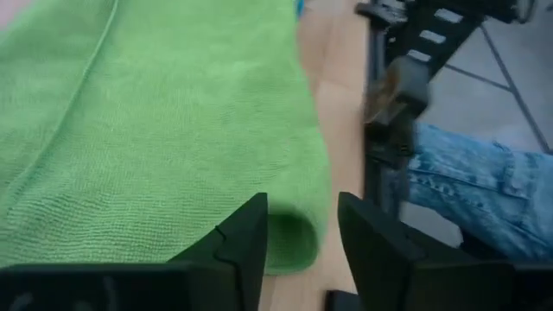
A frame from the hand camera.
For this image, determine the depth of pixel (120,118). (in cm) 17.9 cm
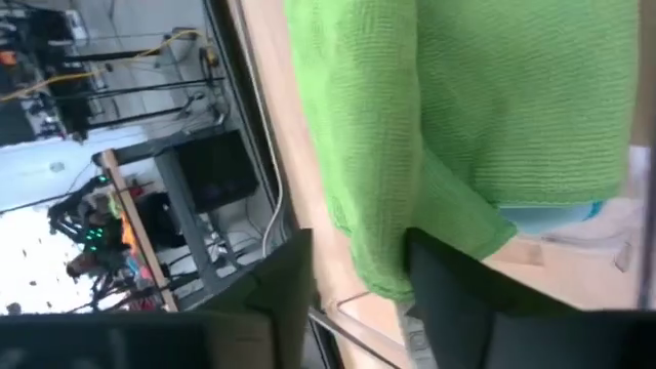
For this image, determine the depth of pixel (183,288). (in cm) 247.2 cm
